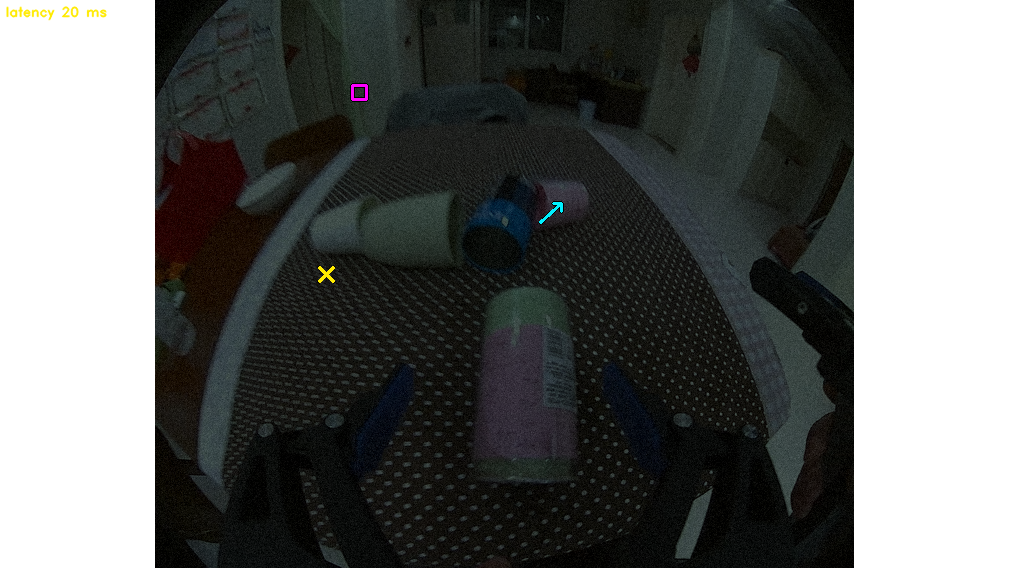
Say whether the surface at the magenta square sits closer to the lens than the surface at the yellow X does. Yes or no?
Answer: no
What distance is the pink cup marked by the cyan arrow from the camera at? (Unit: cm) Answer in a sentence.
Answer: The depth at the pink cup marked by the cyan arrow is 28.4 centimetres.
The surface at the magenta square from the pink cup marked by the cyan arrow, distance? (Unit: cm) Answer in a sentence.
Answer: The straight-line distance between the surface at the magenta square and the pink cup marked by the cyan arrow is 227.0 centimetres.
